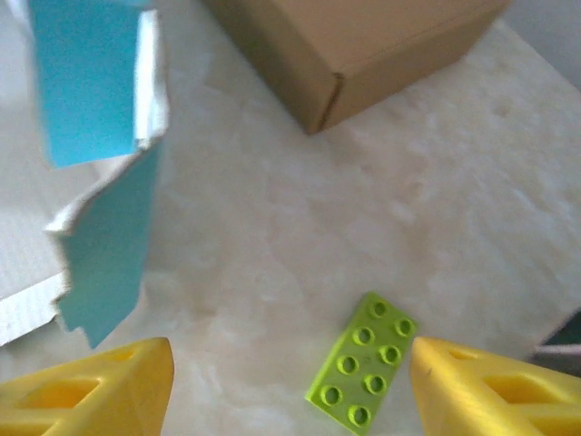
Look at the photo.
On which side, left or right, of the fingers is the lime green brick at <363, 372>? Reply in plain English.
Right, I think.
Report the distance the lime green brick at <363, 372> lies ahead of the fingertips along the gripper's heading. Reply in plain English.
55 mm forward.
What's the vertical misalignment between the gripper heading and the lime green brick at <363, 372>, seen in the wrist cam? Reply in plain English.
It's 69 mm down.
